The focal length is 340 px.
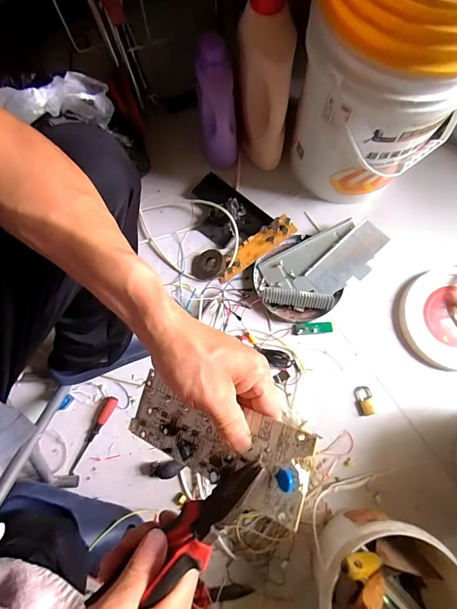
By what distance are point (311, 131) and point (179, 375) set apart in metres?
0.631

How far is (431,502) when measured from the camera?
0.670m

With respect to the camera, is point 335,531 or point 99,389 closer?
point 335,531

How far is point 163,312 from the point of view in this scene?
272mm

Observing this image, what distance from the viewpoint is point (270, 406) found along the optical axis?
278 millimetres

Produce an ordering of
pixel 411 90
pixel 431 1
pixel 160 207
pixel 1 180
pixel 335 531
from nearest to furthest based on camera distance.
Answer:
pixel 1 180
pixel 431 1
pixel 411 90
pixel 335 531
pixel 160 207

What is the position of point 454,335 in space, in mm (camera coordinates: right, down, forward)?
(489, 68, 740)

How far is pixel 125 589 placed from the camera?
242 millimetres

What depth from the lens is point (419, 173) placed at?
0.829 m

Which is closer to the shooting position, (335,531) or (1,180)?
(1,180)

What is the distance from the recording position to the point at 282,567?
2.094 feet

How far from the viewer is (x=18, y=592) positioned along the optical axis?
1.408ft

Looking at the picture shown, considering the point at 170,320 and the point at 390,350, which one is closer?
the point at 170,320

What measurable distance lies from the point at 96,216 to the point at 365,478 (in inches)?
27.35

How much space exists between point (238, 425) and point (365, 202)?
731mm

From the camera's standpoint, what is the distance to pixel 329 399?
72.5 cm

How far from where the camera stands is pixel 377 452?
0.696 metres

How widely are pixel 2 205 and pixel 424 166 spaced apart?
0.891 metres

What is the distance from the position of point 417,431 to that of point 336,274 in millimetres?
362

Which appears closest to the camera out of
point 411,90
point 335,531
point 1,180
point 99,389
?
point 1,180

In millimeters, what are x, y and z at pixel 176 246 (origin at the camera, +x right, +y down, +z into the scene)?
(-125, -139, 815)

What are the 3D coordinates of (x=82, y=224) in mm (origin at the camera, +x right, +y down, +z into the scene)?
(-119, -65, 277)

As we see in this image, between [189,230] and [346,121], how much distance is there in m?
0.399
